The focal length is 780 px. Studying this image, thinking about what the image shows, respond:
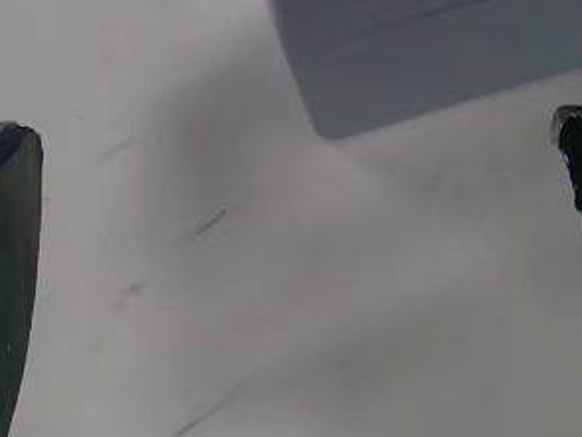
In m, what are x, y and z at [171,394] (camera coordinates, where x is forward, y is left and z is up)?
(0.130, 0.020, -0.028)

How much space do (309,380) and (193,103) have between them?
53mm

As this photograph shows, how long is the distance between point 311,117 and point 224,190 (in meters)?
0.02

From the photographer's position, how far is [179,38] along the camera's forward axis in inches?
5.72

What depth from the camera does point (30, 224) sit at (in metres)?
0.10

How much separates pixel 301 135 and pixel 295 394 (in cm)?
4.3

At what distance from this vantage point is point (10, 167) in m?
0.08

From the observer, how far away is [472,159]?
0.431 ft

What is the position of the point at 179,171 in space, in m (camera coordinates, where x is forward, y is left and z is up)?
(0.139, 0.020, 0.009)

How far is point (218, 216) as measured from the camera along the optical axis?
0.447 feet

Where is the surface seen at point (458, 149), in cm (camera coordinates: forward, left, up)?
(13.2, -2.8, 1.2)

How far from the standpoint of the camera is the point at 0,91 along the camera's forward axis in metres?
0.15

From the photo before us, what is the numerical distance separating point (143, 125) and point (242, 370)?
0.05 m

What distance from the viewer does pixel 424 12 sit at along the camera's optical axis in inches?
3.83

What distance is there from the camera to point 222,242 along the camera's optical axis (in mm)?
135

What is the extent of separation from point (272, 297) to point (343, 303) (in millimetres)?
12

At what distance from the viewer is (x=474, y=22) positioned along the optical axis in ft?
0.34

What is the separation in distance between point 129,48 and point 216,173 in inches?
1.24
